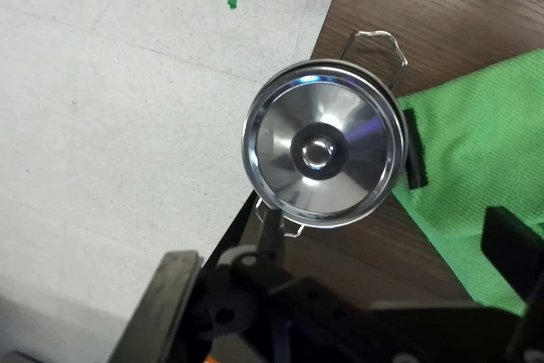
Give the depth of the green towel relative to the camera.
21.5 centimeters.
The metal pot — how wide is it in reality?
10.0 centimeters.
